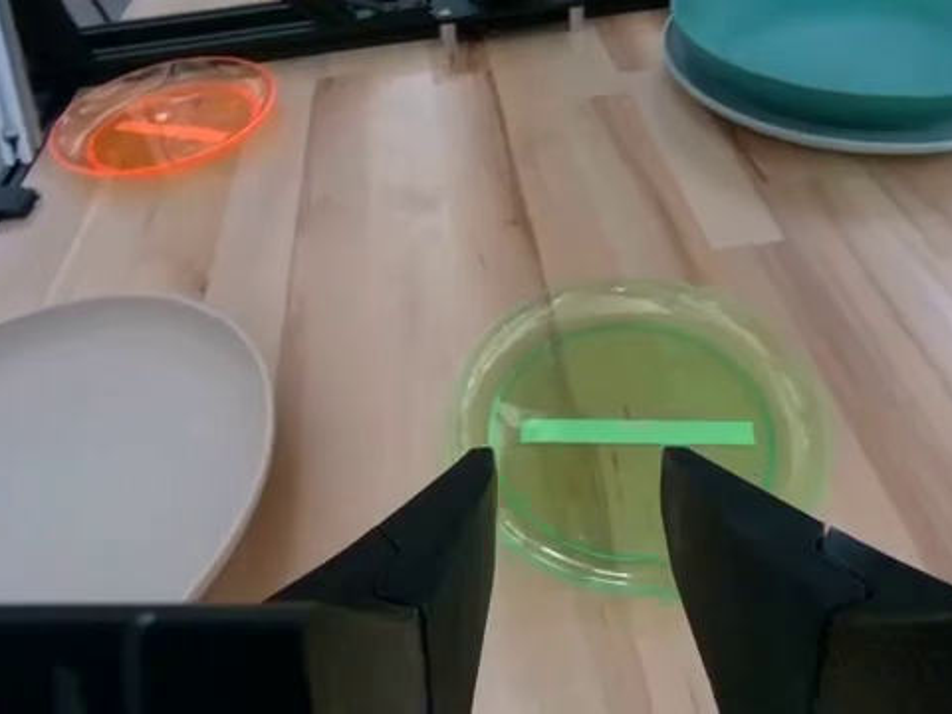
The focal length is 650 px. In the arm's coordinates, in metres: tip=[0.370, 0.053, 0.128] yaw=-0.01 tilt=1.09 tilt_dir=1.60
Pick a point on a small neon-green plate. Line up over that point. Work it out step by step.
Small neon-green plate: pixel (631, 429)
Going straight down, the gripper lands at: (591, 695)
Offset right in the picture ≈ 0.024 m
Offset up in the picture ≈ 0.102 m
Picture right, in the arm's axes = (cos(yaw), sin(yaw)) = (cos(-0.01), sin(-0.01)) = (1.000, -0.010)
Picture up, in the arm's axes = (-sin(yaw), cos(yaw)) = (0.010, 1.000)
Move = offset right * picture right + offset up * picture up = 0.024 * (1.000, -0.010) + 0.102 * (0.010, 1.000) = (0.025, 0.102) m
Goal = tip + move = (0.370, 0.053) + (0.025, 0.102) = (0.395, 0.155) m
Length of the move = sqrt(0.025^2 + 0.102^2) = 0.105 m
Lined up before the move (within 0.02 m)? 0.105 >= 0.02, so no
